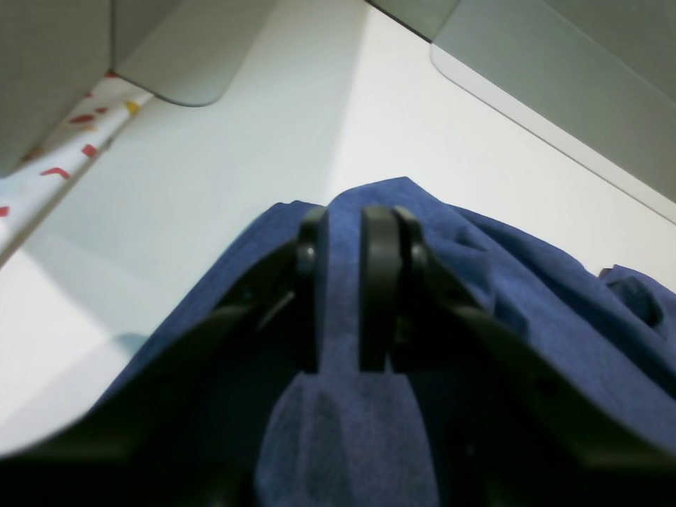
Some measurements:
Compare pixel (212,179) with pixel (17,70): which one is closer to the camera?
Answer: pixel (17,70)
Next: pixel (179,60) or pixel (152,161), which is closer to the camera?
Answer: pixel (152,161)
Tell me the distance from the camera to pixel (5,39).
Answer: 15.9 centimetres
How far back from the lens is pixel (582,224)?
Answer: 43.0 centimetres
Any idea how far pixel (104,105) is from pixel (582,224)?
Answer: 47.2 centimetres
